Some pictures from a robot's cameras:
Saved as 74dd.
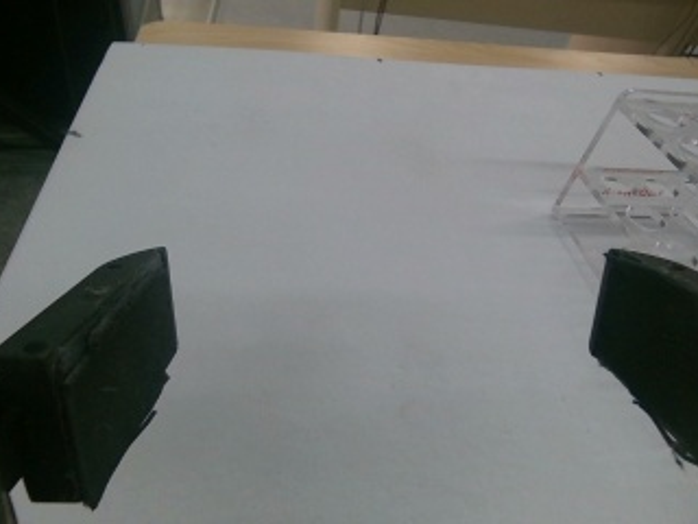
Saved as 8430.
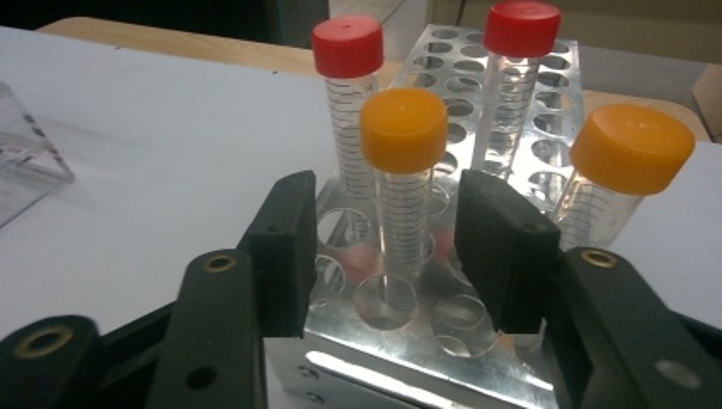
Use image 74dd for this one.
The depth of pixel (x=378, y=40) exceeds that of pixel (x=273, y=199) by 21.6cm.
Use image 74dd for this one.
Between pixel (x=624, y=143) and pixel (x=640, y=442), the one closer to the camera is pixel (x=640, y=442).
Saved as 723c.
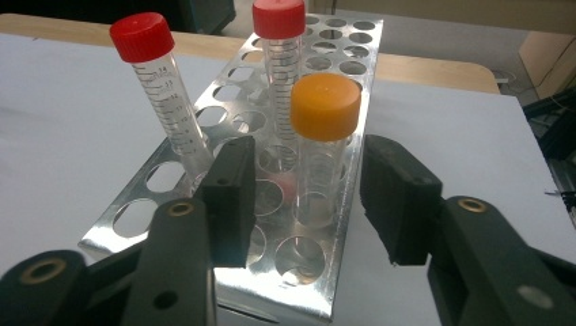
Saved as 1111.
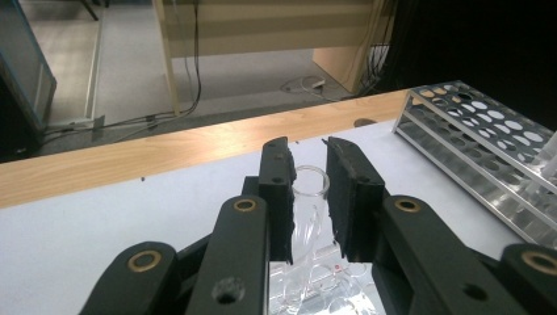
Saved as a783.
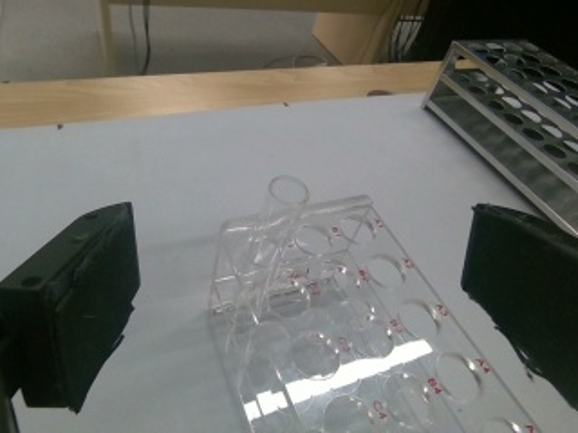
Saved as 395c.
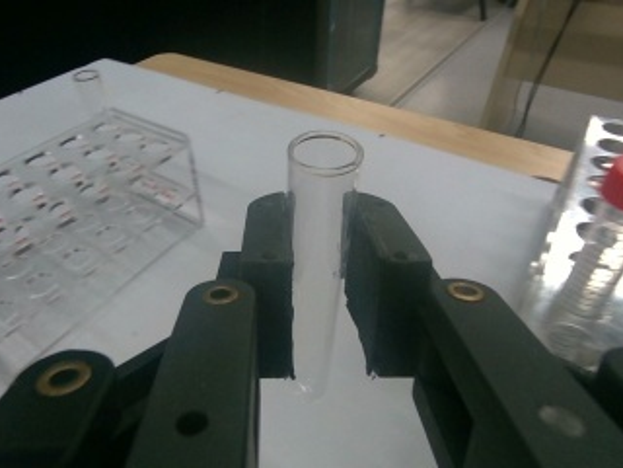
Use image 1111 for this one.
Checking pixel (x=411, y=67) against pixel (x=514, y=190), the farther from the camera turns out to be pixel (x=411, y=67).
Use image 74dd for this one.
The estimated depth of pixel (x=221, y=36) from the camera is 41.2cm.
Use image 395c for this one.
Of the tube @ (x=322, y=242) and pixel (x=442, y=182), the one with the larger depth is pixel (x=442, y=182).
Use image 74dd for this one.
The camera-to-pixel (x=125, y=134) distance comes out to 25.9cm.
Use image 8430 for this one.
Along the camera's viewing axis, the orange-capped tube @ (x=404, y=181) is 8.5cm out.
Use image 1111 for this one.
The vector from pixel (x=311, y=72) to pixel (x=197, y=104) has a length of 93.7cm.
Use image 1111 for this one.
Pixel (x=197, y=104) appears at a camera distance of 169.2cm.
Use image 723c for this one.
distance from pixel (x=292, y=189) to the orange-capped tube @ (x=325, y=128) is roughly 5.3cm
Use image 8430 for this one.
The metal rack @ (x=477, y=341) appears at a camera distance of 10.4cm.
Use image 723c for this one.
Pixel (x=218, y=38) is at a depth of 43.9cm.
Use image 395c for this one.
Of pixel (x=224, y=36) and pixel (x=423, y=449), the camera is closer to pixel (x=423, y=449).
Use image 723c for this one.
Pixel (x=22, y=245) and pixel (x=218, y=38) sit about 35.0cm from each other.
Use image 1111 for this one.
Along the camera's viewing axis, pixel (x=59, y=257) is 24.1cm out.
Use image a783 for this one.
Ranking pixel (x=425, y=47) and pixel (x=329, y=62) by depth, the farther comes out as pixel (x=329, y=62).
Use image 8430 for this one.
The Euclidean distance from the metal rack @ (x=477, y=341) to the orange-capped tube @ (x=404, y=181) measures 5.3cm.
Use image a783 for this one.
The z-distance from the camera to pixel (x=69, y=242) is 7.2cm.
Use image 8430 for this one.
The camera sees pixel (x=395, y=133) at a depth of 8.1cm.
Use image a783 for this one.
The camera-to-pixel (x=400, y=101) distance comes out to 42.8cm.
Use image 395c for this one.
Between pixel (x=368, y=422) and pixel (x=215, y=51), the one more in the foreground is pixel (x=368, y=422).
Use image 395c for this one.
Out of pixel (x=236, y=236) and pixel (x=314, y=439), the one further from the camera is pixel (x=236, y=236).
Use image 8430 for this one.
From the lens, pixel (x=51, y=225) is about 23.0cm away.
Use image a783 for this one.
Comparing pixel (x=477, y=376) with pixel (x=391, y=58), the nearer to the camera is pixel (x=477, y=376).
